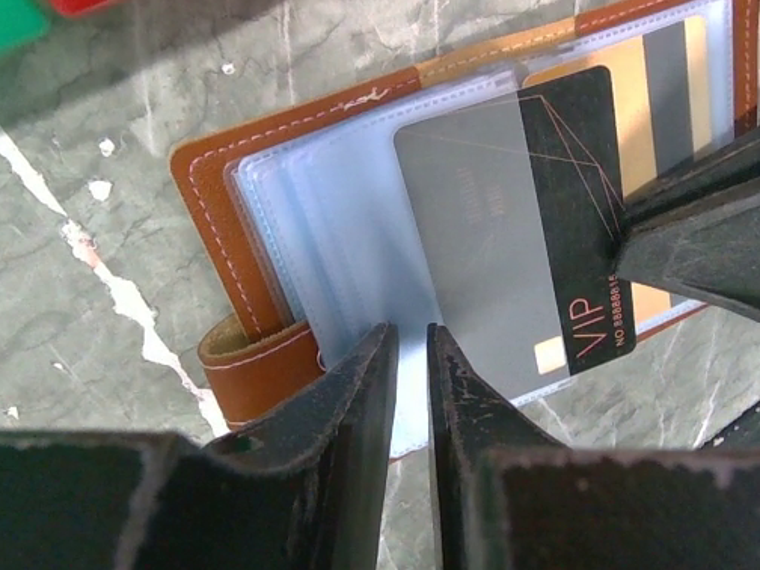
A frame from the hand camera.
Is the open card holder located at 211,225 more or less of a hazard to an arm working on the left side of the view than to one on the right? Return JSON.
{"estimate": "more"}
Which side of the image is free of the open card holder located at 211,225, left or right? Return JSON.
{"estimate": "right"}
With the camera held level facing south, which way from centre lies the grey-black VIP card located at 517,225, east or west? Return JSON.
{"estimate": "west"}
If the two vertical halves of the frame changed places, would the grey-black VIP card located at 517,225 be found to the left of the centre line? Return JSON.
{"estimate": "yes"}
